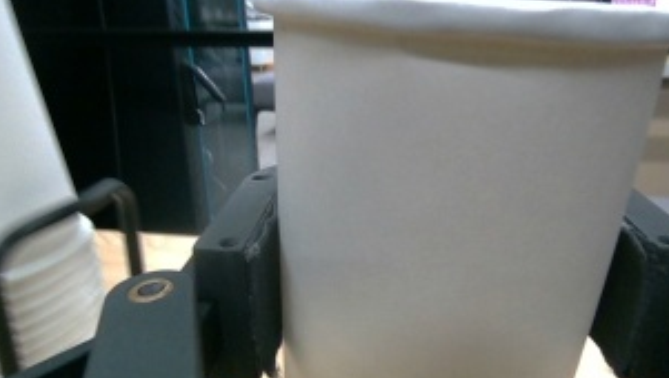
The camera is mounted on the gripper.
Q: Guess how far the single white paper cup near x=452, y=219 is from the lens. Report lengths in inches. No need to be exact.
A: 2
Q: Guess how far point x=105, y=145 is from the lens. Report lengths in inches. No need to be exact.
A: 52
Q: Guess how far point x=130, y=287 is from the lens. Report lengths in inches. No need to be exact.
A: 3
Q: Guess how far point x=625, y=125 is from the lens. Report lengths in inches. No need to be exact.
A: 2
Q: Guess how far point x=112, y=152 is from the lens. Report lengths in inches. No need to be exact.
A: 52
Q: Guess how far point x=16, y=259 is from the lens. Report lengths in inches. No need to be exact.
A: 7
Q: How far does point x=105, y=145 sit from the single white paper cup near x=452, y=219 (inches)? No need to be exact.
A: 56
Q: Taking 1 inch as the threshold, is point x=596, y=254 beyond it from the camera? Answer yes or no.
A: yes
